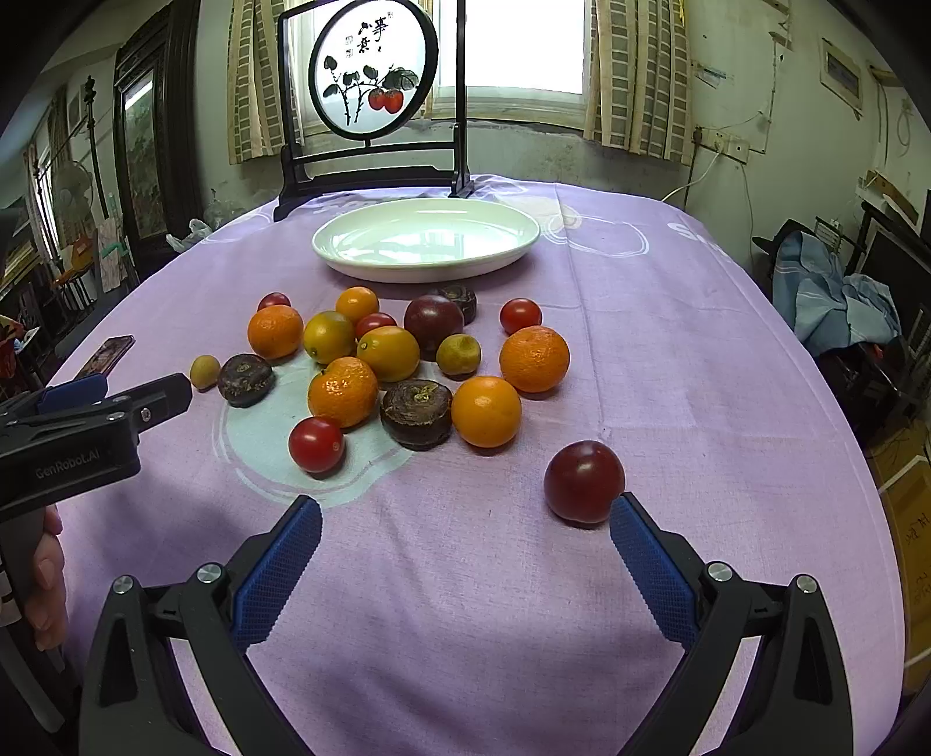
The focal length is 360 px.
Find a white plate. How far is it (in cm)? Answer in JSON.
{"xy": [441, 237], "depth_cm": 40.5}
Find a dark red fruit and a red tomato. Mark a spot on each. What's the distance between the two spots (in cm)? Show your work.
Dark red fruit: pixel (583, 478), depth ≈ 14.6 cm
Red tomato: pixel (315, 442), depth ≈ 17.0 cm
Difference across the image ≈ 12.8 cm
Depth difference = 17.0 − 14.6 = 2.4 cm
Total distance = √(difference across the image² + depth difference²) = √(12.8² + 2.4²) = 13.0 cm
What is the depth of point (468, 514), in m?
0.166
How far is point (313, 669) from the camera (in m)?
0.107
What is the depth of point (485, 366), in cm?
24.4
